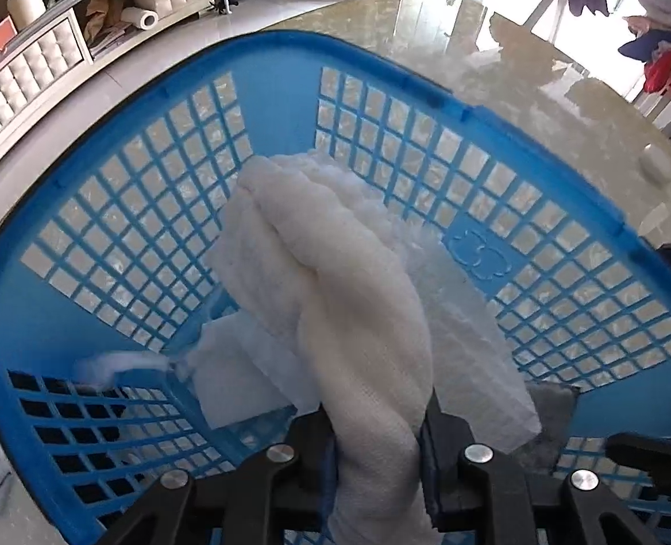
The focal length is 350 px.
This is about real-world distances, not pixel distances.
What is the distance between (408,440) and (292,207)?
80mm

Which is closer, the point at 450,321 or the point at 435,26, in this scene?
the point at 450,321

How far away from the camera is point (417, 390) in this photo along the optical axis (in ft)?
0.299

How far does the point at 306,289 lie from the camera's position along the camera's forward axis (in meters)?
0.109

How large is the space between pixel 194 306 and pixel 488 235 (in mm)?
164

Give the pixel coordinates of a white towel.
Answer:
(349,289)

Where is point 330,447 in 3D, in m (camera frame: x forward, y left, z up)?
(0.082, 0.002, -0.045)

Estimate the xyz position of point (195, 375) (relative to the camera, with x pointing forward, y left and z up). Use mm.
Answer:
(175, 77, -55)

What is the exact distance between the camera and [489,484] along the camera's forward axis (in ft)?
0.197

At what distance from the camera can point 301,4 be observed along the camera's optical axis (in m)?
1.175

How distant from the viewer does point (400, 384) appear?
90mm

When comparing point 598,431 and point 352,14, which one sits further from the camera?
point 352,14

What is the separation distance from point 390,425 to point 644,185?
0.404 meters

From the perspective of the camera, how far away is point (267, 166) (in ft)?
0.429

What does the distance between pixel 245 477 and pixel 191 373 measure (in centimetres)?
12.6

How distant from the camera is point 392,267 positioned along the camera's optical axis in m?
0.103

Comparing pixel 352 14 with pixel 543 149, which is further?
pixel 352 14

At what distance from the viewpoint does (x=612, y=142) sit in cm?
30.0

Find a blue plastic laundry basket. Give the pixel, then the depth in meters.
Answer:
(280, 76), 0.140 meters
